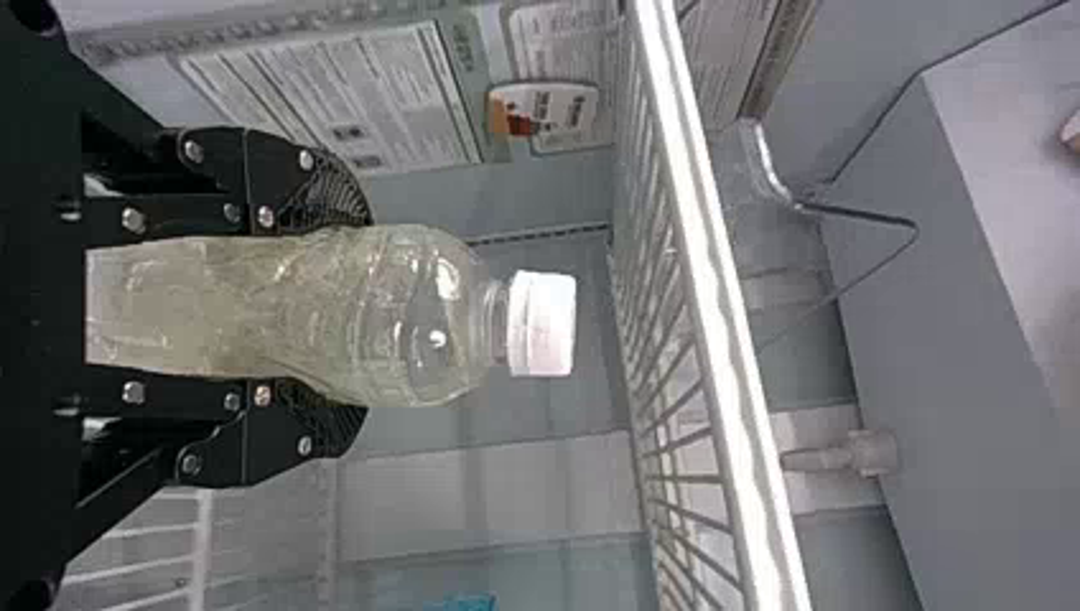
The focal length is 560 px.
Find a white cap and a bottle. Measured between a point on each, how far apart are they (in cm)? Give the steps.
White cap: pixel (541, 309), depth ≈ 15.5 cm
Bottle: pixel (370, 311), depth ≈ 14.3 cm
Offset in the image plane ≈ 4.4 cm
Depth offset = 15.5 − 14.3 = 1.2 cm
Distance = √(offset in the image plane² + depth offset²) = √(4.4² + 1.2²) = 4.6 cm
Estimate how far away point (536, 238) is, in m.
0.533
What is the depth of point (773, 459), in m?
0.156
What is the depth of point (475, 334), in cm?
15.5
